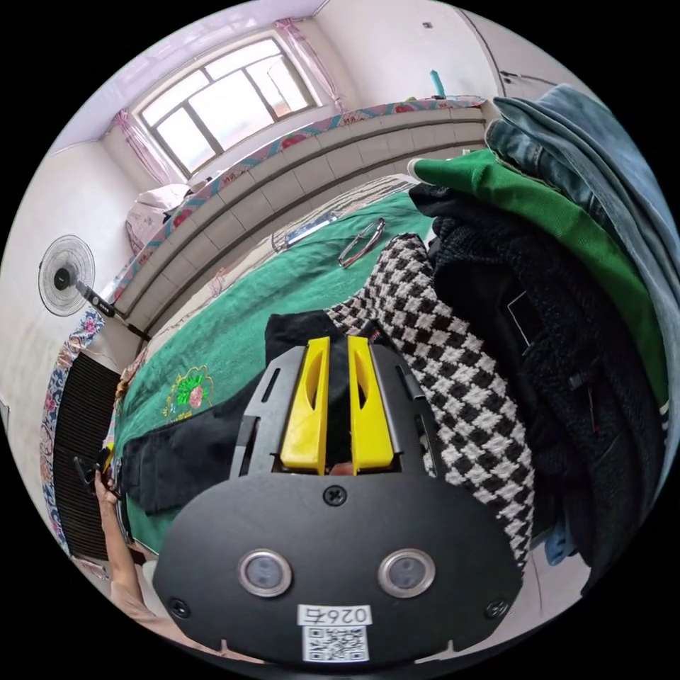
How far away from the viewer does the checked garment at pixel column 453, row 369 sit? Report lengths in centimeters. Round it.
18

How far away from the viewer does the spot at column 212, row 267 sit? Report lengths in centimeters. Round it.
131

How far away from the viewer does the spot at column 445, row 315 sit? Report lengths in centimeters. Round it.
19

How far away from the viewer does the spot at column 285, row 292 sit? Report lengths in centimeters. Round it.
51

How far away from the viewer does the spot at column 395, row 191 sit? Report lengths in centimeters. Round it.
60

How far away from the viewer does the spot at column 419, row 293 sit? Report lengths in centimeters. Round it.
21

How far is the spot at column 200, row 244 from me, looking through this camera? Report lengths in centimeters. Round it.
115

